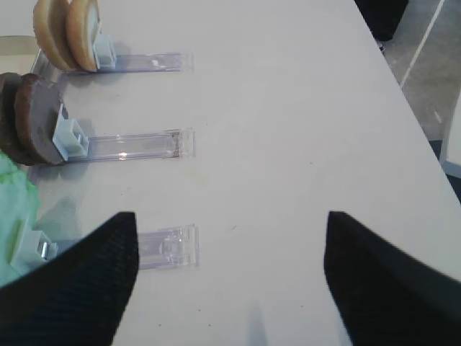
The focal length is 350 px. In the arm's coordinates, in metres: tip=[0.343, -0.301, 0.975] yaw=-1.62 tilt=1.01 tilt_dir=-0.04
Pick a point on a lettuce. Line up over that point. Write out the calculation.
Lettuce: at (14, 209)
Where the gripper would land: (231, 342)
Offset right in the picture ~ -0.176 m
Offset up in the picture ~ 0.086 m
Picture right, in the arm's axes = (cos(yaw), sin(yaw)) = (cos(-1.62), sin(-1.62)) = (-0.049, -0.999)
Picture up, in the arm's axes = (-sin(yaw), cos(yaw)) = (0.999, -0.049)
Move = offset right * picture right + offset up * picture up = -0.176 * (-0.049, -0.999) + 0.086 * (0.999, -0.049) = (0.095, 0.172) m
Goal = tip + move = (0.343, -0.301) + (0.095, 0.172) = (0.438, -0.129) m
Length of the move = sqrt(0.095**2 + 0.172**2) = 0.196 m
Already lined up (within 0.02 m)? 0.196 >= 0.02, so no
